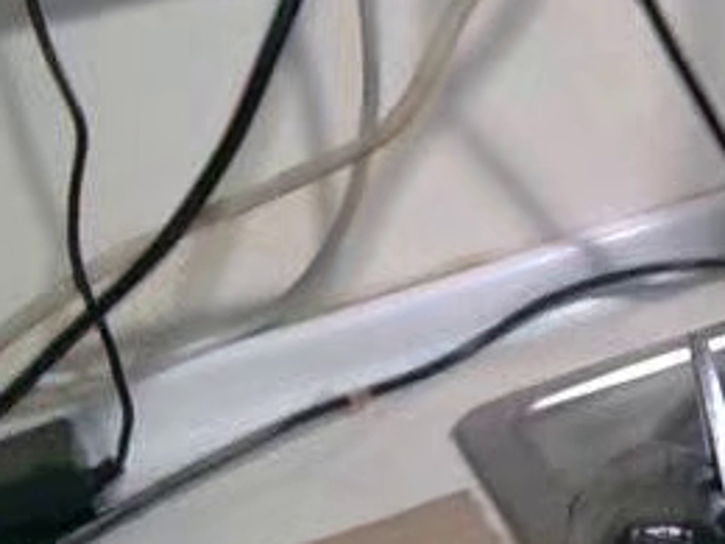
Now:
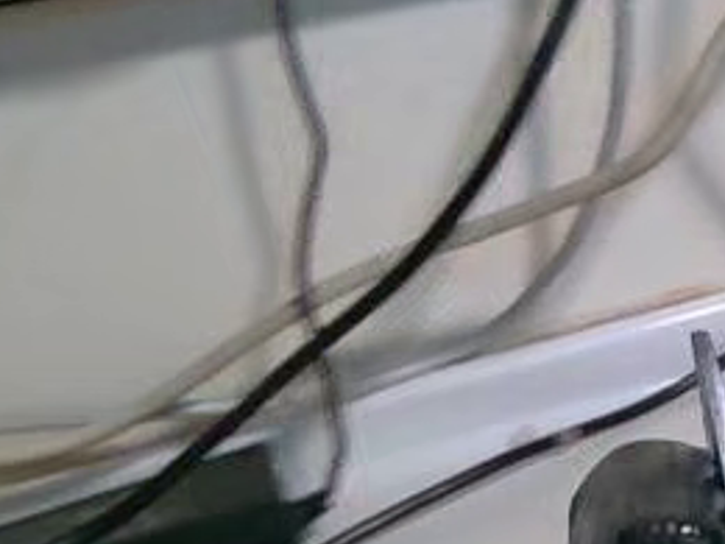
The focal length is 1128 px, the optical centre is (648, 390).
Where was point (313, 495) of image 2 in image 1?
[106, 462]
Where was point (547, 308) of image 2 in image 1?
[339, 278]
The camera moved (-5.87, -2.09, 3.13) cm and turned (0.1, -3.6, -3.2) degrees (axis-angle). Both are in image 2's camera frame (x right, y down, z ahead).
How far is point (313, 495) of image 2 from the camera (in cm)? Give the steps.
Same point in image 1: (106, 462)
Lens distortion: small
Corrected for the turn = (106, 462) rotated by (-0.1, 3.6, 3.2) degrees = (188, 434)
Shift in x = 188 - 313 = -125 px
Pixels from centre = 188 - 648 = -460 px
Depth = (focal length × move right - pixels from centre × move ahead) / shift = (1128 × (-5.87) - (-460) × 3.13) / (-125) = (-6621.36 - (-1439.8)) / (-125) = -5181.56 / (-125) = 41.5 cm
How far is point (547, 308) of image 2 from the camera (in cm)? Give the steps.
Same point in image 1: (339, 278)
Lens distortion: small
Corrected for the turn = (339, 278) rotated by (-0.1, 3.6, 3.2) degrees = (421, 267)
Shift in x = 421 - 547 = -126 px
Pixels from centre = 421 - 648 = -227 px
Depth = (focal length × move right - pixels from centre × move ahead) / shift = (1128 × (-5.87) - (-227) × 3.13) / (-126) = (-6621.36 - (-710.51)) / (-126) = -5910.85 / (-126) = 46.9 cm
